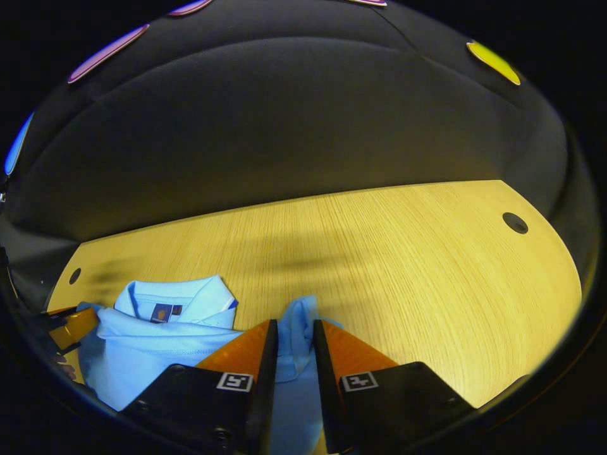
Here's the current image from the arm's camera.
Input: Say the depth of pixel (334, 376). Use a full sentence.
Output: The distance from the camera to pixel (334, 376) comes out to 6.6 centimetres.
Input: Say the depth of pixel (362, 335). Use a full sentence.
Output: The distance from the camera to pixel (362, 335) comes out to 13.5 centimetres.
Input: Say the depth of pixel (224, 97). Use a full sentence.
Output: The distance from the camera to pixel (224, 97) comes out to 14.7 centimetres.
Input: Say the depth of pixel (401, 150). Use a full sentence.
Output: The distance from the camera to pixel (401, 150) comes out to 22.9 centimetres.
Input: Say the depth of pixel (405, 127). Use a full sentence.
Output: The distance from the camera to pixel (405, 127) comes out to 19.9 centimetres.
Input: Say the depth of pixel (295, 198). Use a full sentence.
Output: The distance from the camera to pixel (295, 198) comes out to 29.2 centimetres.
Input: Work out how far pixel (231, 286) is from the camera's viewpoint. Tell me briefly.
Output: Pixel (231, 286) has a depth from the camera of 19.0 centimetres.
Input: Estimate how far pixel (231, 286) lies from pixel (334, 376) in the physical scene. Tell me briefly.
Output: Pixel (334, 376) and pixel (231, 286) are 15.2 centimetres apart.
